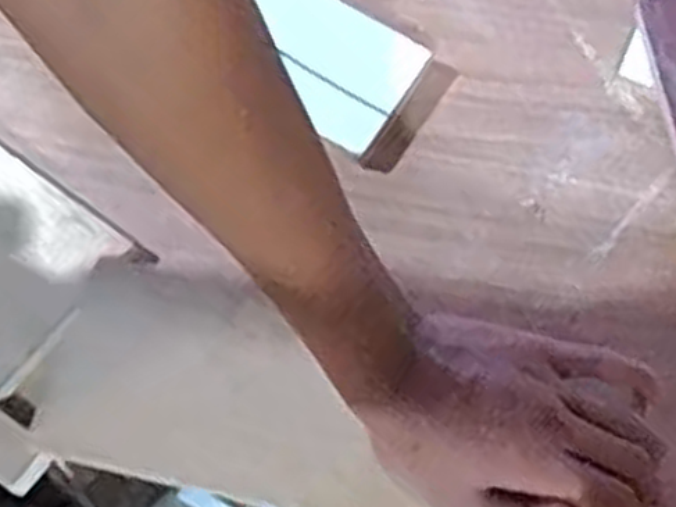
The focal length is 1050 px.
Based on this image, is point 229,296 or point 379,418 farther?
point 229,296

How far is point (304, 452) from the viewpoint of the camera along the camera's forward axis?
20.13 inches

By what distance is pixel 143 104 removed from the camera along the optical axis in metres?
0.361

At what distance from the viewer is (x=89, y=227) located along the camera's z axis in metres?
0.587

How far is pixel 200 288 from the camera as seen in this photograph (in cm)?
55.7

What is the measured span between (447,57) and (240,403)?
238mm

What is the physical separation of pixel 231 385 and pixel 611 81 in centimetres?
27.7

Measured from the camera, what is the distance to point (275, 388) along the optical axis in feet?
1.714

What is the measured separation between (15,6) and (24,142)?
0.294m

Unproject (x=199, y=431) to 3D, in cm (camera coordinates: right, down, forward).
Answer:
(-6.3, 8.3, 51.1)

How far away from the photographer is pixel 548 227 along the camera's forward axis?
57.4 cm

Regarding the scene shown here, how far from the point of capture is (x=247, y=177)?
1.249 feet

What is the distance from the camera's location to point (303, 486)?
1.664 feet

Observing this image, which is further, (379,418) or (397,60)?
(397,60)

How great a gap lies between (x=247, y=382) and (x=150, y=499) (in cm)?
82.3

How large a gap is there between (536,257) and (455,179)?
64 mm

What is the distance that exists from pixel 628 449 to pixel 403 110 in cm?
24.1

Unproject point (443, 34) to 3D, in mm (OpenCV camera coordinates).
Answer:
(64, -131, 621)

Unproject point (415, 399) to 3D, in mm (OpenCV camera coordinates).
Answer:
(36, 66, 474)

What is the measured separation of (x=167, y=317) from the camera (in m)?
0.543
